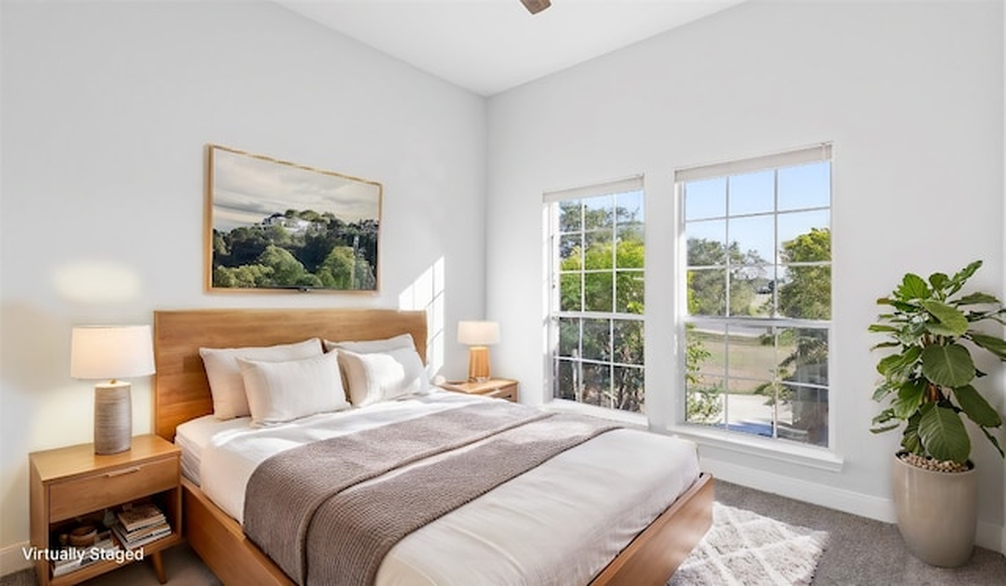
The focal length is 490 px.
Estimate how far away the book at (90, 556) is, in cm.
209.4
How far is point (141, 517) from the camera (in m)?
2.286
